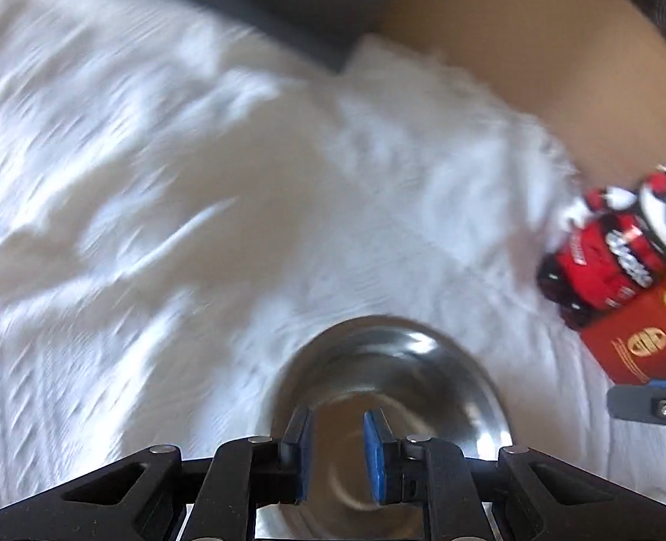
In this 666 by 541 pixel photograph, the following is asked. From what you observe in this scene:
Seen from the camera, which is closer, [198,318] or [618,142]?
[198,318]

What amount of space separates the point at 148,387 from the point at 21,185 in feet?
0.548

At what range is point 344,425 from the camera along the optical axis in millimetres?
276

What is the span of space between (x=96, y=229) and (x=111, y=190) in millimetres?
28

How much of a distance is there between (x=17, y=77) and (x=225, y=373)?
296 mm

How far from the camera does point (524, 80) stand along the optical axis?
16.35 inches

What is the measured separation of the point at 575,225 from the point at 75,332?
1.472ft

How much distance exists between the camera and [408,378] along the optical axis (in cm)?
28.9

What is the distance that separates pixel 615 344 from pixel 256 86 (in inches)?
17.81

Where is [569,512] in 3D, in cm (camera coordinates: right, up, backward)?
(4.1, -4.1, -6.1)

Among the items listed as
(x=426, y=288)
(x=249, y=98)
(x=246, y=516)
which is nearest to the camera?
(x=246, y=516)

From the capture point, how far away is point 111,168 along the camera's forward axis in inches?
10.54

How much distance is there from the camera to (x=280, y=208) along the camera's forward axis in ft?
1.143

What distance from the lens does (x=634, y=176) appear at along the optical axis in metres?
0.425

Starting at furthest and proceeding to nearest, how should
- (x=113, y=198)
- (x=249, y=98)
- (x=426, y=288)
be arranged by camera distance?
(x=426, y=288) > (x=249, y=98) > (x=113, y=198)

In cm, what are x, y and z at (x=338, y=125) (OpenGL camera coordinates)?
(0.5, 13.0, -38.6)

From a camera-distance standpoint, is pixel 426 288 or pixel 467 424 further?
pixel 426 288

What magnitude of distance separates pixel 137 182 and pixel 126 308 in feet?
0.278

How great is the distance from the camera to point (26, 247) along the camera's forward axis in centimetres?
23.3

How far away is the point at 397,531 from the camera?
9.72 inches

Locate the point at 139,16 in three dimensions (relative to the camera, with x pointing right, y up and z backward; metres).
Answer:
(-0.168, 0.227, -0.321)

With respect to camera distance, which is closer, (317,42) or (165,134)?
(165,134)

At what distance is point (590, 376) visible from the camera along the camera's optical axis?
0.430 meters
